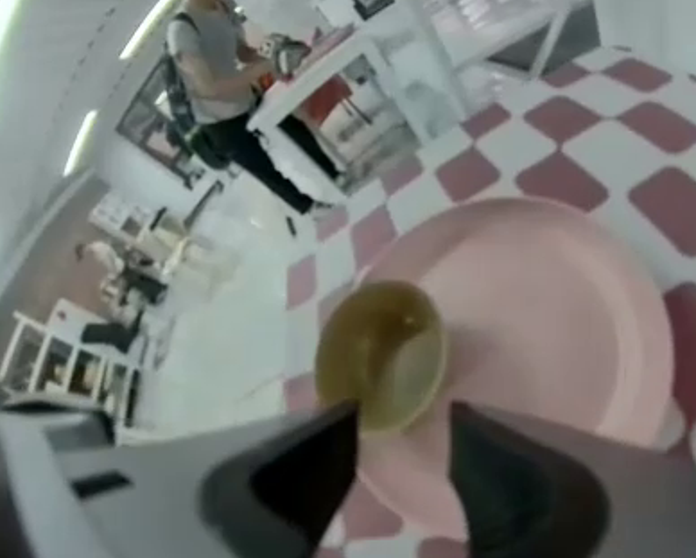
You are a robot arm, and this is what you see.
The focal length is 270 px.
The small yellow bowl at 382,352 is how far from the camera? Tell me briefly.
Looks like 9.3 in.

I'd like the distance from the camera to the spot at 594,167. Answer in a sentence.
It's about 6.8 in away.

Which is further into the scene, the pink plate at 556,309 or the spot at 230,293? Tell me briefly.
the spot at 230,293

